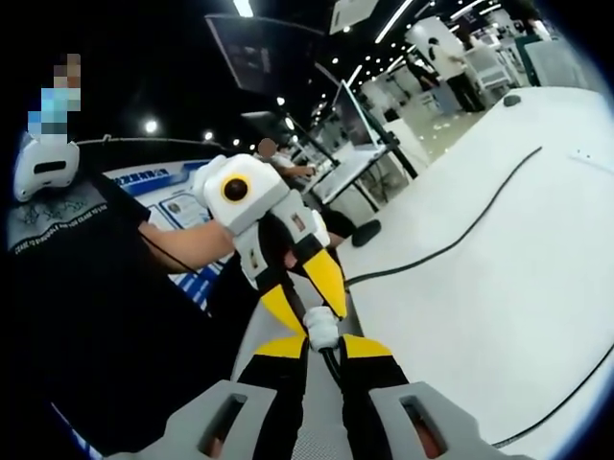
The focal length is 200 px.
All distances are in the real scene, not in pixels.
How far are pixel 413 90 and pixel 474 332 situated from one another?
18.554 feet

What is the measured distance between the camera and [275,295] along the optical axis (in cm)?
15.1

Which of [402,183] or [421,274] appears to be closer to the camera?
[421,274]

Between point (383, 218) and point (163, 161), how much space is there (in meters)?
2.922

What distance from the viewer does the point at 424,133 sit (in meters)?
3.074

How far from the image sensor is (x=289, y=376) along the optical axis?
0.063 meters

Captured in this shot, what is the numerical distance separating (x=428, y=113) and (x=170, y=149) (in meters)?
5.061

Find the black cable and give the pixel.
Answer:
(454, 243)

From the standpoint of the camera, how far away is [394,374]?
0.200 feet

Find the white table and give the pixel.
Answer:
[499,298]

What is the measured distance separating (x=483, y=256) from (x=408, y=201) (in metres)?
0.322

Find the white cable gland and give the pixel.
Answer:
(321, 329)

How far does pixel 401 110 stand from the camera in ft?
13.611

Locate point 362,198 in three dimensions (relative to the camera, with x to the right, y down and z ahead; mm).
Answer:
(420, -365, 1814)

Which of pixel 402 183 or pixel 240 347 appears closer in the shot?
pixel 240 347

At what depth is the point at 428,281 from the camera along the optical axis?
0.985 feet

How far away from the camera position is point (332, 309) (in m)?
0.144

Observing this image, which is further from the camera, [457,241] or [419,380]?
[457,241]

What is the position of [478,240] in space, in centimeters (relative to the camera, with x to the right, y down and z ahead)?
(27.5, 0.3, 26.5)

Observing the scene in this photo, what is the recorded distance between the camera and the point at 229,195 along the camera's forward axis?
157 mm
